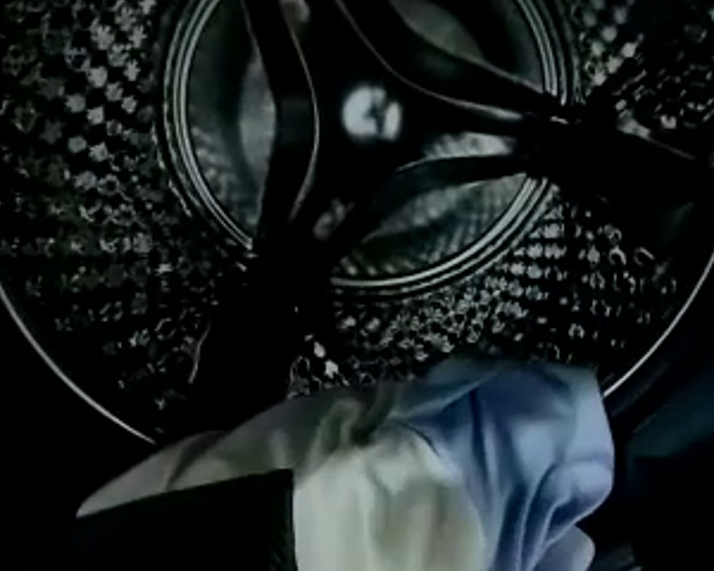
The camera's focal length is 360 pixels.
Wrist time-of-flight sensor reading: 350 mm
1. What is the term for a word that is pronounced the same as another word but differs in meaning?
A homophone
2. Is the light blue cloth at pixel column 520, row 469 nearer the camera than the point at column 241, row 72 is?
yep
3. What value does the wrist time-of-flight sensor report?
350 mm
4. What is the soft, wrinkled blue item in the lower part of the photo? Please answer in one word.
Cloth
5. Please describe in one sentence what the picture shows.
The picture shows the dark interior of a metal washing machine drum, with blue, whitish and grey-green cloth in the lower part of the view.
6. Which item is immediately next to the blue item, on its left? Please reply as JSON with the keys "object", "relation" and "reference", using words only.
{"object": "whitish cloth", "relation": "next to", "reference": "blue cloth"}
